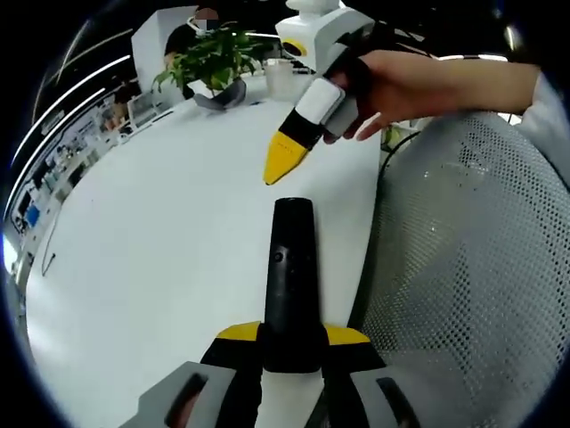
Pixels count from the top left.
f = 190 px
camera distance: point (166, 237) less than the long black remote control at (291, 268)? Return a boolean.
False

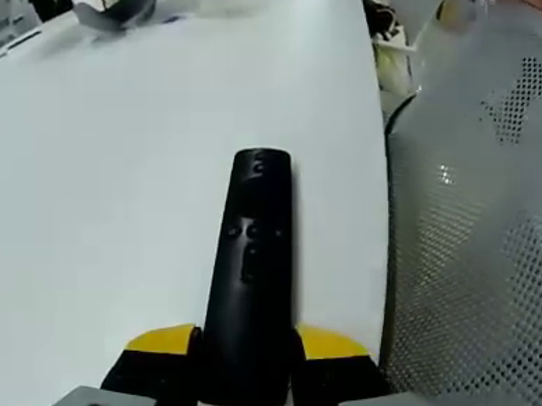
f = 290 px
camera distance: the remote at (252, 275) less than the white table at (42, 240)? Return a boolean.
True

